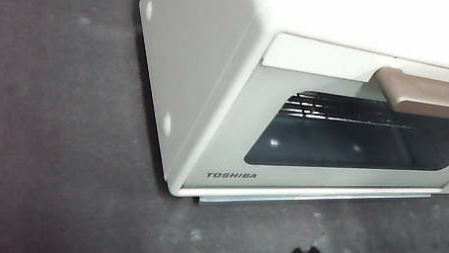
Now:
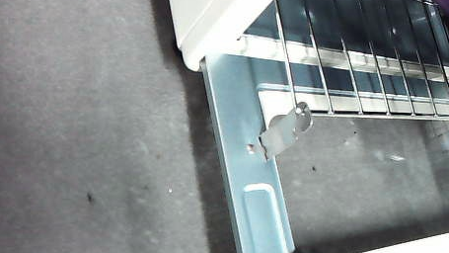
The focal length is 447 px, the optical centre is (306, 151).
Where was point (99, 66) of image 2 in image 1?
[107, 199]
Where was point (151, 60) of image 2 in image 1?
[148, 191]
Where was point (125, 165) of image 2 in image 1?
out of view
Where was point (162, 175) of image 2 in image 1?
out of view
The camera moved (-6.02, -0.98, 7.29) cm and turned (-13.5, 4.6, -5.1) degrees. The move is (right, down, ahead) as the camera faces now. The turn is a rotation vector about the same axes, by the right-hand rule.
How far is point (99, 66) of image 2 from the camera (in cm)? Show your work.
Match in image 1: (107, 199)
Lens distortion: small
Without the rotation = (107, 199) rotated by (13.5, -4.6, 5.1) degrees = (62, 73)
Disparity in x = 62 − 99 = -37 px
Pixels from centre = 62 − 306 = -244 px
Depth = (focal length × move right − pixels from centre × move ahead) ÷ disparity = (447 × (-6.02) − (-244) × 7.29) ÷ (-37) = (-2690.94 − (-1778.76)) ÷ (-37) = -912.18 ÷ (-37) = 24.7 cm
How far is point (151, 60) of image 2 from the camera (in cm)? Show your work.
Match in image 1: (148, 191)
Lens distortion: small
Without the rotation = (148, 191) rotated by (13.5, -4.6, 5.1) degrees = (106, 68)
Disparity in x = 106 − 151 = -45 px
Pixels from centre = 106 − 306 = -200 px
Depth = (focal length × move right − pixels from centre × move ahead) ÷ disparity = (447 × (-6.02) − (-200) × 7.29) ÷ (-45) = (-2690.94 − (-1458)) ÷ (-45) = -1232.94 ÷ (-45) = 27.4 cm
